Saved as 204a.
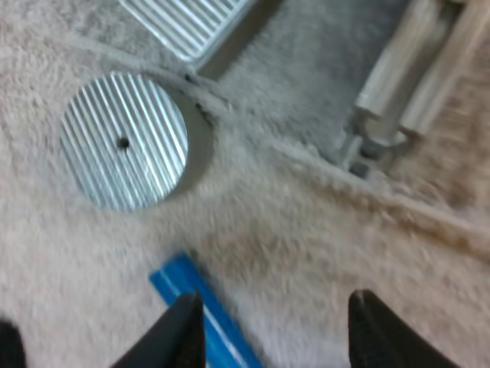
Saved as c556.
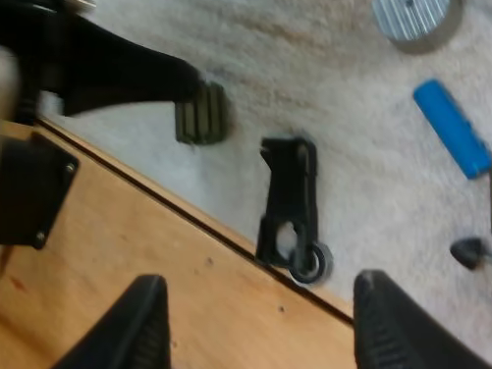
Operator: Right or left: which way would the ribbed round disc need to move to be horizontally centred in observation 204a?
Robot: right
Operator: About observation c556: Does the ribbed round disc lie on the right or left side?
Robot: right
